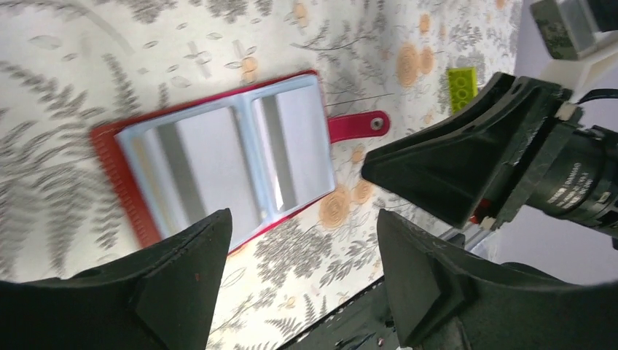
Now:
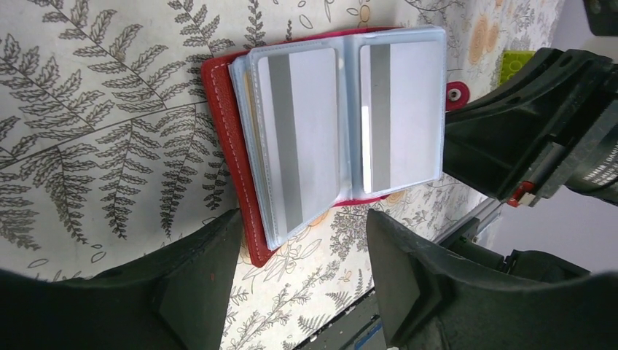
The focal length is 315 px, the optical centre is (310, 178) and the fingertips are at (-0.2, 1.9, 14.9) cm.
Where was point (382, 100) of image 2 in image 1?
[277, 139]
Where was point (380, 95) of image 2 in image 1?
[275, 135]
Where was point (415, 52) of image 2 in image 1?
[297, 96]
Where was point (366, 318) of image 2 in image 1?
[328, 343]
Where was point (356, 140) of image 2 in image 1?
[264, 174]
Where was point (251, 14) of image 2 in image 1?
[117, 86]
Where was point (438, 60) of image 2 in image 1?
[315, 101]
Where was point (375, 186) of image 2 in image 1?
[285, 206]
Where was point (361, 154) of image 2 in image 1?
[270, 185]
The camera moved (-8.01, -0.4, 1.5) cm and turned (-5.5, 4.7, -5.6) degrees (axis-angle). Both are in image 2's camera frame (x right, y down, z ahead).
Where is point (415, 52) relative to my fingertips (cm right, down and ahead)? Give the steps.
Same point in image 1: (297, 96)
Lens distortion: small
Without the rotation = (297, 96) rotated by (5.5, -4.7, 5.6) degrees = (280, 60)
Shift in x = 280 − 415 = -135 px
Pixels from centre = 280 − 310 = -30 px
Depth = (focal length × move right − pixels from centre × move ahead) ÷ shift = (315 × (-8.01) − (-30) × 1.5) ÷ (-135) = (-2523.15 − (-45)) ÷ (-135) = -2478.15 ÷ (-135) = 18.4 cm
Right of the camera = (x − centre x) × depth ÷ focal length = (415 − 310) × 18.4 ÷ 315 = 6.1 cm
Down from the camera = (y − centre y) × depth ÷ focal length = (52 − 178) × 18.4 ÷ 315 = -7.4 cm
Offset = (right, down, depth) − fingertips = (6.1, -7.4, 18.4) − (-0.2, 1.9, 14.9) = (6.3, -9.3, 3.5) cm
Would the fingertips close on that exact spot? no
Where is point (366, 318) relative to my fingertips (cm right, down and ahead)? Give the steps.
Same point in image 1: (328, 343)
Lens distortion: small
Without the rotation = (328, 343) rotated by (5.5, -4.7, 5.6) degrees = (288, 306)
Shift in x = 288 − 366 = -78 px
Pixels from centre = 288 − 310 = -22 px
Depth = (focal length × move right − pixels from centre × move ahead) ÷ shift = (315 × (-8.01) − (-22) × 1.5) ÷ (-78) = (-2523.15 − (-33)) ÷ (-78) = -2490.15 ÷ (-78) = 31.9 cm
Right of the camera = (x − centre x) × depth ÷ focal length = (366 − 310) × 31.9 ÷ 315 = 5.7 cm
Down from the camera = (y − centre y) × depth ÷ focal length = (318 − 178) × 31.9 ÷ 315 = 14.2 cm
Offset = (right, down, depth) − fingertips = (5.7, 14.2, 31.9) − (-0.2, 1.9, 14.9) = (5.9, 12.3, 17.0) cm
Would the fingertips close on that exact spot? no
